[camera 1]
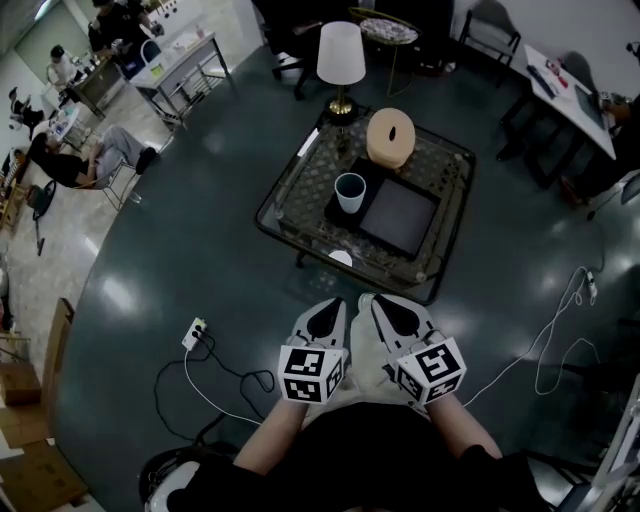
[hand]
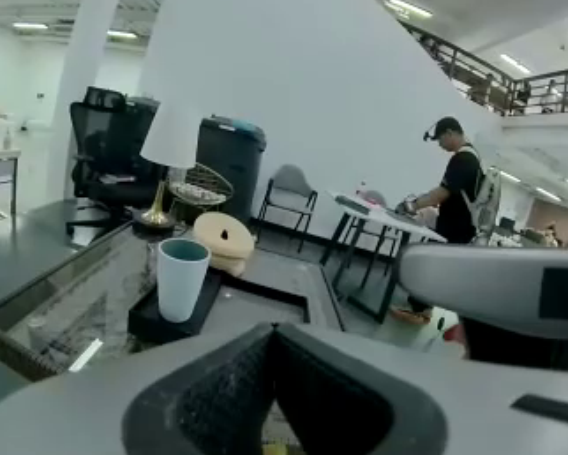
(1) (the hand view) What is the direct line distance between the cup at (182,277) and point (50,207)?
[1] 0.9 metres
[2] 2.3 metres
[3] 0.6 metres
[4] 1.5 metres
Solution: [2] 2.3 metres
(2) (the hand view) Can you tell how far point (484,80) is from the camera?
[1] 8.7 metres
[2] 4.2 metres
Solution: [2] 4.2 metres
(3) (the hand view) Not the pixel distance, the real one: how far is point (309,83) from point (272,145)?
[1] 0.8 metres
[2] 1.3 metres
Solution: [1] 0.8 metres
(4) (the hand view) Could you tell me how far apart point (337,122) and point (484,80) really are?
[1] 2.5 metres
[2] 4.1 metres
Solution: [2] 4.1 metres
